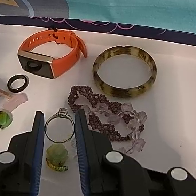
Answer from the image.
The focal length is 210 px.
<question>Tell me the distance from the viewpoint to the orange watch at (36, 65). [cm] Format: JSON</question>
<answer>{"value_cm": 20.2}</answer>
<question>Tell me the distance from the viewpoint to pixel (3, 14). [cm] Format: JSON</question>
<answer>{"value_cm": 34.2}</answer>
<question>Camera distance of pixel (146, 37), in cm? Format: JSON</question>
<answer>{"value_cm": 20.9}</answer>
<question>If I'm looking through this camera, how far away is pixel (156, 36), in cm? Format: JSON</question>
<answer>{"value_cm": 20.4}</answer>
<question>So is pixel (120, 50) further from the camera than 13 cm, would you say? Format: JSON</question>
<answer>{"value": true}</answer>
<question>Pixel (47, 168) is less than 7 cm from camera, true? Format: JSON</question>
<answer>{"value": false}</answer>
